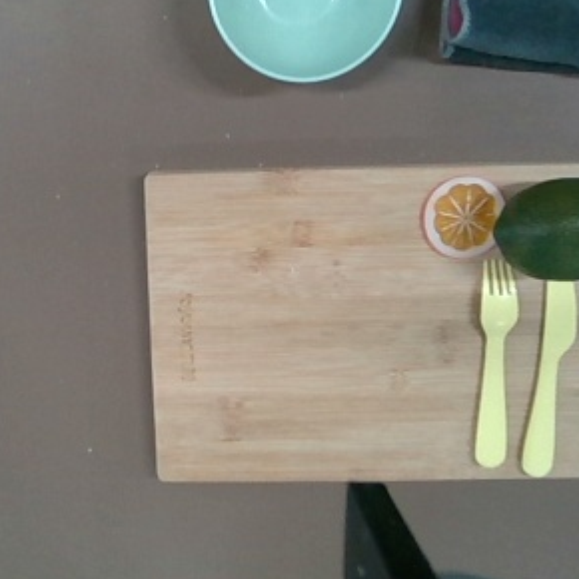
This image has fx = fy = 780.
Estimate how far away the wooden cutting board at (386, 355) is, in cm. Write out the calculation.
True size: about 23.9 cm
Opposite edges: (383, 168), (388, 480)
Apparent size = sqrt((388 - 383)^2 + (480 - 168)^2) = 312 px
Distance = focal length * true size / apparent size = 780 * 23.9 / 312 = 59.8 cm
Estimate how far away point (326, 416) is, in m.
0.578
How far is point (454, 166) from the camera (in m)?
0.537
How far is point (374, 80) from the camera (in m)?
0.538
